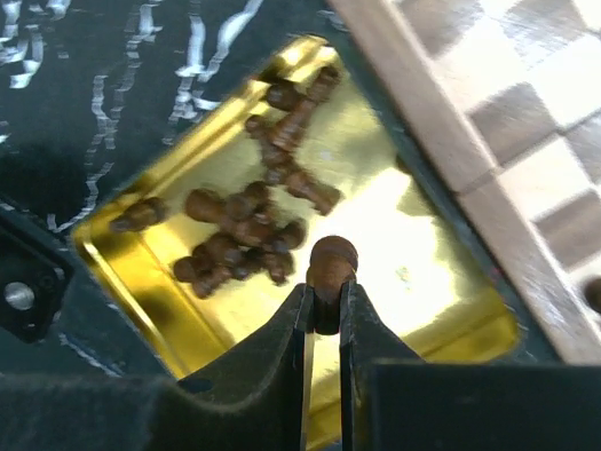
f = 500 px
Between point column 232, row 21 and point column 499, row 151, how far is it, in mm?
154
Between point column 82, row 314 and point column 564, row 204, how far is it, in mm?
306
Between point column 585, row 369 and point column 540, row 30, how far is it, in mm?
211
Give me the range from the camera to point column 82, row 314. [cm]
34.8
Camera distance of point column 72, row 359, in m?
0.360
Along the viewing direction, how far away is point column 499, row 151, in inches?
8.6
